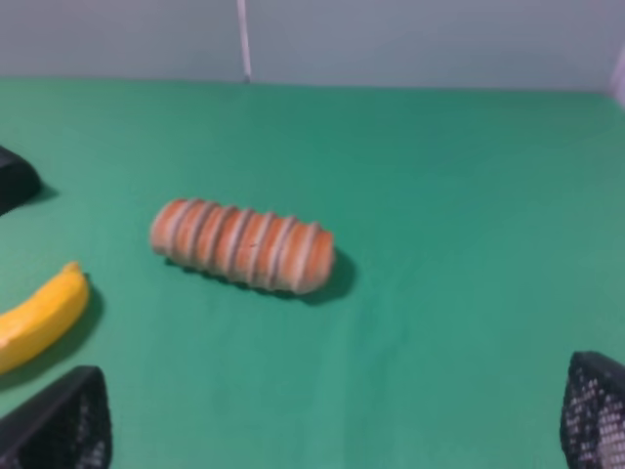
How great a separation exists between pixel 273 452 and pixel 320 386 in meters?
0.057

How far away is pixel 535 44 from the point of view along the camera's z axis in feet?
2.210

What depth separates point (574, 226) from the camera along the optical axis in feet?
1.785

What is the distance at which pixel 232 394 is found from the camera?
1.347 feet

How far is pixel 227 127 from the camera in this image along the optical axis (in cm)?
63.5

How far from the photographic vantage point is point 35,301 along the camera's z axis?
42.9cm

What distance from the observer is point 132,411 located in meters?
0.399

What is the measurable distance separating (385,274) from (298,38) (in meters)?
0.315

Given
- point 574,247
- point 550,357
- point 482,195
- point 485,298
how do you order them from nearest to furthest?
point 550,357, point 485,298, point 574,247, point 482,195

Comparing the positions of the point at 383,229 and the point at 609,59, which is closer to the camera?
the point at 383,229

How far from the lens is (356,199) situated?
0.559 meters

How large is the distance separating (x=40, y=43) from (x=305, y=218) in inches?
15.10

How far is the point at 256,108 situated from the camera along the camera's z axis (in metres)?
0.662

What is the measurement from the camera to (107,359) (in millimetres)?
428

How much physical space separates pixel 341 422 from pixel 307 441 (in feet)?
0.086

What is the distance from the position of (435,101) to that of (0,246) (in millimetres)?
470

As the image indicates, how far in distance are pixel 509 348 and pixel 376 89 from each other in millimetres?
367

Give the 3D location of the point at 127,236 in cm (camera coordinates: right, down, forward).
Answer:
(-16.1, 0.1, 51.5)

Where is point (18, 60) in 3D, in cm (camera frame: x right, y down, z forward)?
(-33.9, -20.1, 68.7)

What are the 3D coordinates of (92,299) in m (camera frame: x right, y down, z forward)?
(-0.173, 0.049, 0.466)

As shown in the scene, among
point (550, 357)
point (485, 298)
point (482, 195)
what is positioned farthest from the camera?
point (482, 195)

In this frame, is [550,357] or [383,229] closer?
[550,357]

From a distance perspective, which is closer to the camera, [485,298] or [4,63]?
[485,298]
